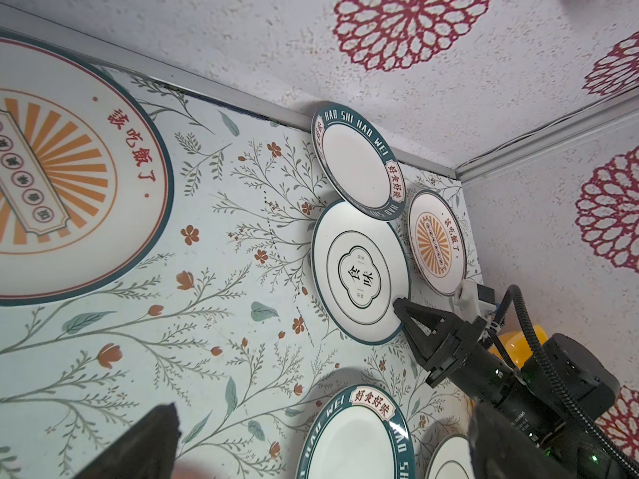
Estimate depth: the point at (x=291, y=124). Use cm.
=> about 42 centimeters
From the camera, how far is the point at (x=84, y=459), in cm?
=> about 21 centimeters
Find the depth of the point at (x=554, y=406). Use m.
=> about 0.31 meters
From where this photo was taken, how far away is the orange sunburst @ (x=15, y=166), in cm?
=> about 22 centimeters
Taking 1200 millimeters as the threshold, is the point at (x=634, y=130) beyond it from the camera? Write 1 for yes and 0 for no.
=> 0
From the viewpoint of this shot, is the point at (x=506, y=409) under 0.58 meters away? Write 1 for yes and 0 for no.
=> 1
